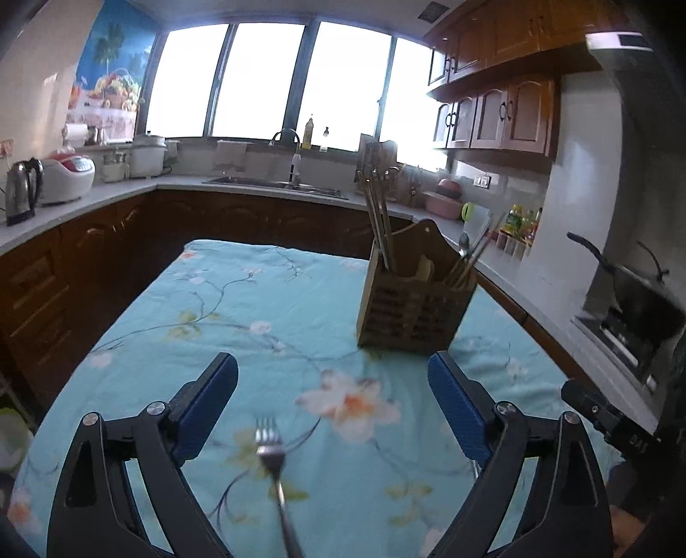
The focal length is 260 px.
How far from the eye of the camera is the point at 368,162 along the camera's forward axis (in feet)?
5.050

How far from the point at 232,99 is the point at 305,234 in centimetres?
135.1

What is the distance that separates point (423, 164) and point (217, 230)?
1.616 m

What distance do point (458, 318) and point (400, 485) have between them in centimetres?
23.9

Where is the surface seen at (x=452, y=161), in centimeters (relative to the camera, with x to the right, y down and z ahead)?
(102.2, -100.4, 187.4)

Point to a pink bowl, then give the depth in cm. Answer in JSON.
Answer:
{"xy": [442, 202], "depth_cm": 157.6}

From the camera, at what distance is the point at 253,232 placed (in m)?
1.337

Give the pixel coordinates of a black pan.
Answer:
(630, 279)

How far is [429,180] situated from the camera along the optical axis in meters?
1.679

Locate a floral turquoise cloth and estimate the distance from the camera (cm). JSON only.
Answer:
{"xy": [266, 309], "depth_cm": 40.7}

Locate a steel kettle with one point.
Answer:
(22, 189)

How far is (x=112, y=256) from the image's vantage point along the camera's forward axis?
90.3cm

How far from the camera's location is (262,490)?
0.161 metres

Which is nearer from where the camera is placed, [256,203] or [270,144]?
[256,203]

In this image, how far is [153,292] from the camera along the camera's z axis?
0.376 metres

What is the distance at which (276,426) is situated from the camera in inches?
8.93

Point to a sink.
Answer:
(275,185)

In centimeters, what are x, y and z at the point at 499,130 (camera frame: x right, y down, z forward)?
(81.8, -72.9, 92.9)

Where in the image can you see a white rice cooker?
[69, 176]

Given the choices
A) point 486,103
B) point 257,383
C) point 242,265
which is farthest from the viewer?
point 486,103

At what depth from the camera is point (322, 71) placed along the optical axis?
61.30 inches

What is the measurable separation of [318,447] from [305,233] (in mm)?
1223

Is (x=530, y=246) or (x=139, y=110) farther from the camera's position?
(x=139, y=110)
